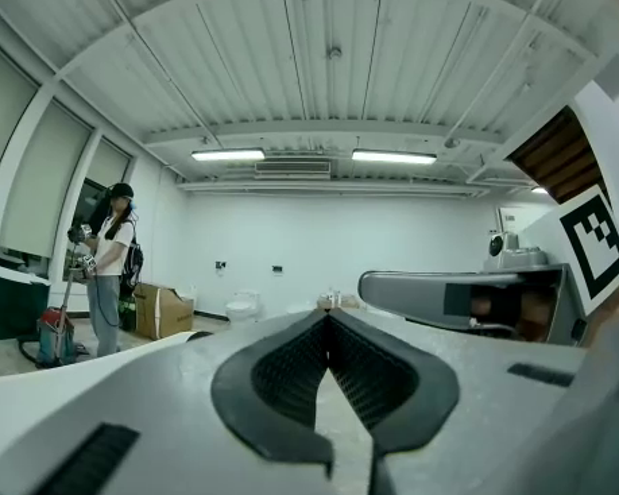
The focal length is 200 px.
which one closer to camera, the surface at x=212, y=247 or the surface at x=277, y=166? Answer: The surface at x=277, y=166
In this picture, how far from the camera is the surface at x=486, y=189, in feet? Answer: Approx. 10.3 feet
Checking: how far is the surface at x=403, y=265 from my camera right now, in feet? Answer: Approx. 11.9 feet
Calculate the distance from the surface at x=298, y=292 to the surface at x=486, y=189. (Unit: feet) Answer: Approx. 13.8 feet
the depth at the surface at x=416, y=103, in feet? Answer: Approx. 6.0 feet
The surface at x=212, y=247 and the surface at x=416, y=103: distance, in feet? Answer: Approx. 13.8 feet
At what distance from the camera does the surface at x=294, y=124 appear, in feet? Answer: Approx. 7.6 feet
